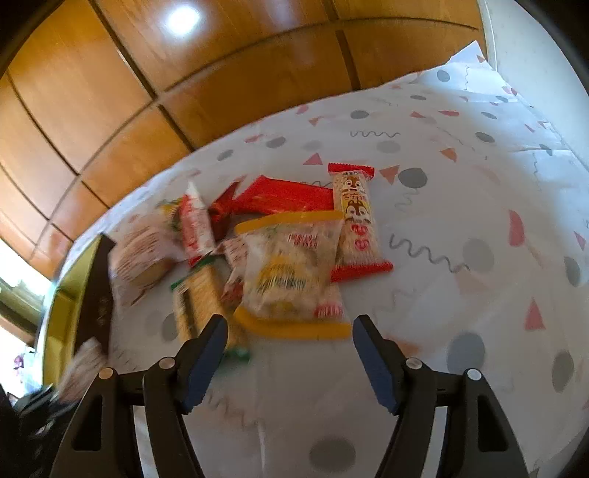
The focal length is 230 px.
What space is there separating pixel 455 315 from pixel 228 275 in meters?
0.18

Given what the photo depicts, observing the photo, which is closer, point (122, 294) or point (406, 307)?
point (406, 307)

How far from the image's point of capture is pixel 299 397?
0.405ft

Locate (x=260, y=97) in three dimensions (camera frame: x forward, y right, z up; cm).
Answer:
(37.1, -5.9, 32.0)

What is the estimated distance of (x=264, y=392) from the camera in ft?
0.43

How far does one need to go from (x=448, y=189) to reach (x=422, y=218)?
51 millimetres

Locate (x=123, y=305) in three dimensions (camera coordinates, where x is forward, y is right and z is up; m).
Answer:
(0.197, -0.183, -0.053)

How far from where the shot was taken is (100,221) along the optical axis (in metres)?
0.50

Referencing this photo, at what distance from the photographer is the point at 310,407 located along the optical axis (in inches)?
4.63

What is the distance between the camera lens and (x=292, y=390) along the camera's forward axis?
0.13m

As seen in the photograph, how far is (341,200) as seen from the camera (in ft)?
0.57

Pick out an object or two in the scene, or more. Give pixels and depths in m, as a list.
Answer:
- cartoon-printed stick pack (355, 224): 0.154 m
- yellow-edged bag (290, 272): 0.148 m

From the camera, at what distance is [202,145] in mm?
447

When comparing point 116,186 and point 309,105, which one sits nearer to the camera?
point 309,105

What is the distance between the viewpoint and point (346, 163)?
236 millimetres

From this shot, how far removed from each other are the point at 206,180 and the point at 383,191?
0.26m

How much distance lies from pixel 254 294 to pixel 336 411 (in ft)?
0.30

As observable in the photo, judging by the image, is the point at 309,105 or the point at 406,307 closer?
the point at 406,307
